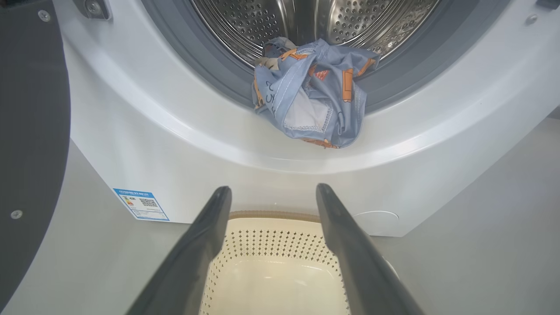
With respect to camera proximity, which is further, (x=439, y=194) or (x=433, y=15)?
(x=439, y=194)

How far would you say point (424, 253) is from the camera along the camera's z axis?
458 mm

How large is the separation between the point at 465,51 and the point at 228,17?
0.481 m

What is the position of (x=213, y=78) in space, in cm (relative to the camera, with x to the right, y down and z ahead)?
(-7.0, -7.7, 22.6)

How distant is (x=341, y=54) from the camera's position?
26.9 cm

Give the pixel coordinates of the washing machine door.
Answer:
(30,109)

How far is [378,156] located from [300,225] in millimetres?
171

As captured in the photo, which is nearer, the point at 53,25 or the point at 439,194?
the point at 53,25

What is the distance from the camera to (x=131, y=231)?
0.436 meters

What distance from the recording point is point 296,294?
370 millimetres

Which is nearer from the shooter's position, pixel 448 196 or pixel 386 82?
pixel 386 82

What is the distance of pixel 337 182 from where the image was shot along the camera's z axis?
1.043ft

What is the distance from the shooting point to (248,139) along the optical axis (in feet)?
0.924

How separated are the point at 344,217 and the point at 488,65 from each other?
0.833 feet

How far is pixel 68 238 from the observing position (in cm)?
38.8

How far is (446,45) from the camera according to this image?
0.644ft

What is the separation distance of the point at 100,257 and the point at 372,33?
751 mm

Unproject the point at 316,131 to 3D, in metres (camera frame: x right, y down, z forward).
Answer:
(0.036, -0.019, 0.211)
